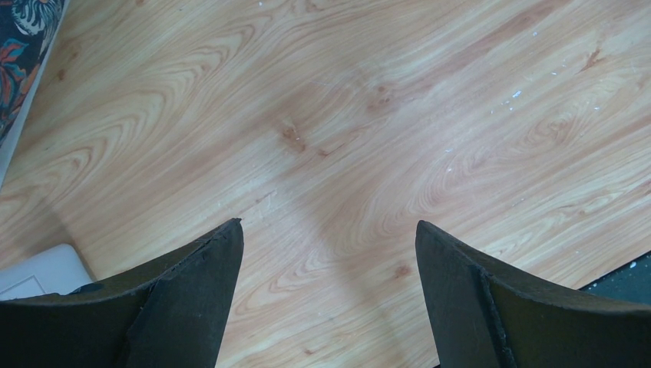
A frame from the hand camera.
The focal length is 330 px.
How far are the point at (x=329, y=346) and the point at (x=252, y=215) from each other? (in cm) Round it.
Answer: Approximately 16 cm
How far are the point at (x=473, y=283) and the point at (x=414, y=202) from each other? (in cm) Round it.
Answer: Approximately 23 cm
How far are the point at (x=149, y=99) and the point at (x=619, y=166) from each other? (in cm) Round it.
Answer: Approximately 45 cm
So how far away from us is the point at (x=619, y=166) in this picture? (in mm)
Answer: Approximately 318 mm
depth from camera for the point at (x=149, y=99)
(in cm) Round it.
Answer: Approximately 30 cm
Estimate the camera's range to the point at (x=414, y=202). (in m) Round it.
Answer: Approximately 0.32 m
